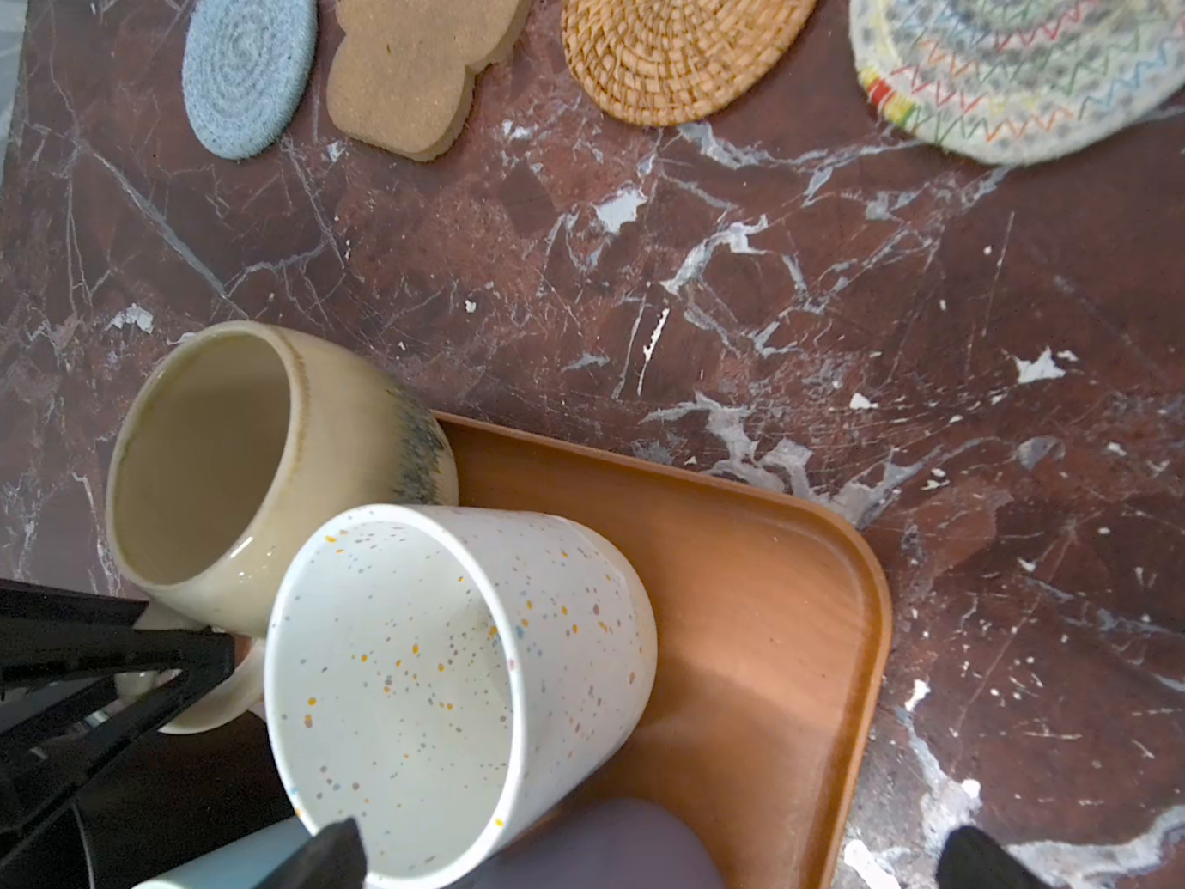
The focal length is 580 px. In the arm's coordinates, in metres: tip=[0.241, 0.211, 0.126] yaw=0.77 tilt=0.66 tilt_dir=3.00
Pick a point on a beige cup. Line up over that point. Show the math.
Beige cup: pixel (214, 465)
Where the gripper would land: (781, 688)
Error right in the image ≈ -0.194 m
Error up in the image ≈ 0.075 m
Image right, in the arm's axes = (cos(yaw), sin(yaw)) = (cos(0.77), sin(0.77)) = (0.718, 0.696)
Image up, in the arm's axes = (-sin(yaw), cos(yaw)) = (-0.696, 0.718)
Move = error right × image right + error up × image up = -0.194 × (0.718, 0.696) + 0.075 × (-0.696, 0.718) = (-0.191, -0.081) m
Target = tip + move = (0.241, 0.211) + (-0.191, -0.081) = (0.050, 0.130) m
Distance to move = √((-0.191)² + (-0.081)²) = 0.207 m
Lined up already (within 0.02 m)? 0.207 ≥ 0.02, so no
